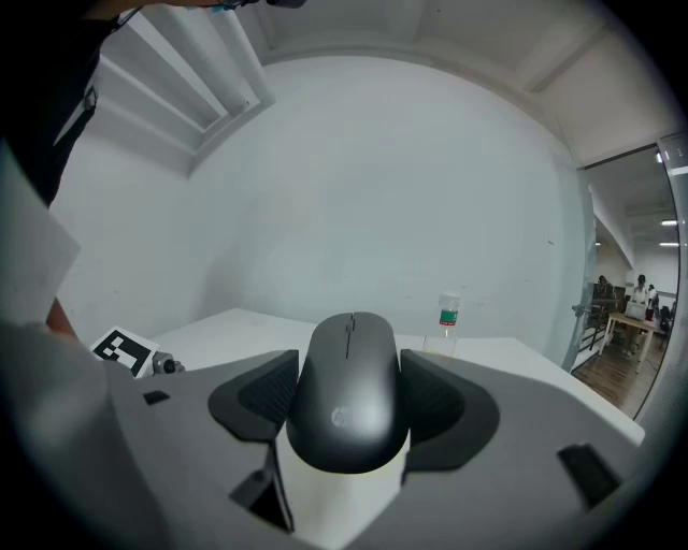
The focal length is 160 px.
From the lens, the surface at [223, 334] is about 40.4 cm away.
The camera sees the surface at [454, 221] at a depth of 62.2 cm.
The surface at [295, 313] appears at a camera distance of 69.5 cm.
The estimated depth of the surface at [252, 388] from the camera is 5.0 cm.
From where the picture was taken, the surface at [432, 164] is about 59.7 cm away.
From the lens, the surface at [240, 158] is about 61.8 cm away.
The segment joining the surface at [252, 388] and the surface at [454, 221] has a length of 81.0 cm.
From the viewpoint of this photo, the surface at [399, 193] is 62.2 cm away.
